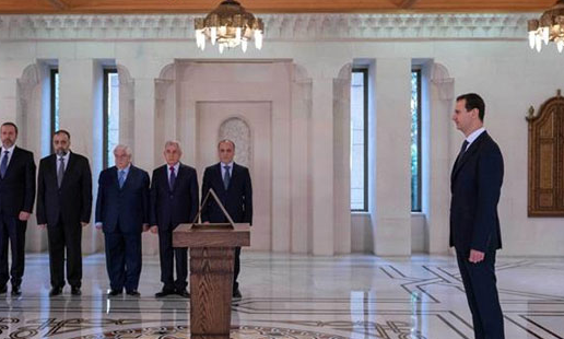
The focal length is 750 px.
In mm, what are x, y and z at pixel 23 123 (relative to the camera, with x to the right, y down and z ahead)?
(-4241, -764, 12018)

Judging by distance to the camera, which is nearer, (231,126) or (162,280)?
(162,280)

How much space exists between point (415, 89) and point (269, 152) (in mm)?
2795

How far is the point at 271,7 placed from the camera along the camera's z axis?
37.5ft

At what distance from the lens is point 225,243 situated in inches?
186

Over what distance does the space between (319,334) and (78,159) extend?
3.38 metres

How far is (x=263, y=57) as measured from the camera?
11981mm

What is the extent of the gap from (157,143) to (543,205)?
6276 millimetres

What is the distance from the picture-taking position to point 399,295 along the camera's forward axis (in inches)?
320

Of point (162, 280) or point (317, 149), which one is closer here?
point (162, 280)

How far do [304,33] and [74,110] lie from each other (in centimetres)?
387

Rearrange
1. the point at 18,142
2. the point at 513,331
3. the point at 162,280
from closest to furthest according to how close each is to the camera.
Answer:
the point at 513,331, the point at 162,280, the point at 18,142

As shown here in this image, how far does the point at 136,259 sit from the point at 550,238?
7354 mm

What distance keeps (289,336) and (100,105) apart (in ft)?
25.0

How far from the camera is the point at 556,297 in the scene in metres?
8.18

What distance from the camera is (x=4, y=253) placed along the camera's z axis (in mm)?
6219

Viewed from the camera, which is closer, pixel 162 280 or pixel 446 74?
pixel 162 280

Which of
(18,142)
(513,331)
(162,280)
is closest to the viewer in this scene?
(513,331)

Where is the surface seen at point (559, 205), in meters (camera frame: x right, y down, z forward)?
(4.39, 0.57, 12.34)

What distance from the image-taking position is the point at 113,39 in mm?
11812

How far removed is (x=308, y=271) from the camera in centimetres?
1014

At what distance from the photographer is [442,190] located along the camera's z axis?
41.2ft

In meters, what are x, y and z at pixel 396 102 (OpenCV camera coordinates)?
(1.81, -1.07, 12.13)
